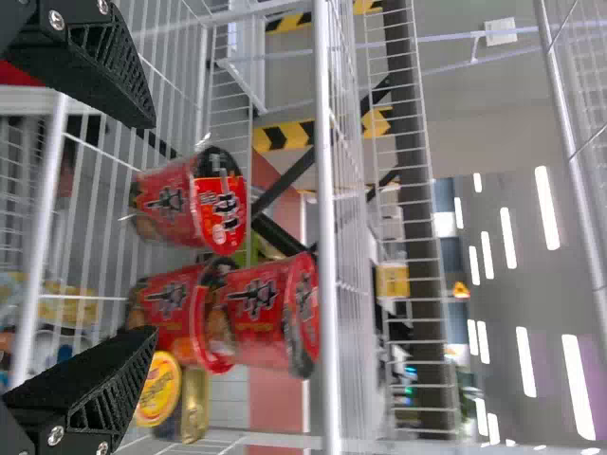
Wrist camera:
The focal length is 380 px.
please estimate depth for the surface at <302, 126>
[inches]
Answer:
It's roughly 70.1 inches from the lens.
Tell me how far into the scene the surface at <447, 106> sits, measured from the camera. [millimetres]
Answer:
The depth is 1585 millimetres.
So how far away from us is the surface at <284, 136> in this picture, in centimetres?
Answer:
I'd estimate 180.2 centimetres.
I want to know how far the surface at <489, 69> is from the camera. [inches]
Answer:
It's 61.7 inches away.
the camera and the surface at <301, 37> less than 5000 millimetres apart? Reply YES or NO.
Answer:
YES
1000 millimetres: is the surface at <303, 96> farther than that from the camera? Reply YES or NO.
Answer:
YES
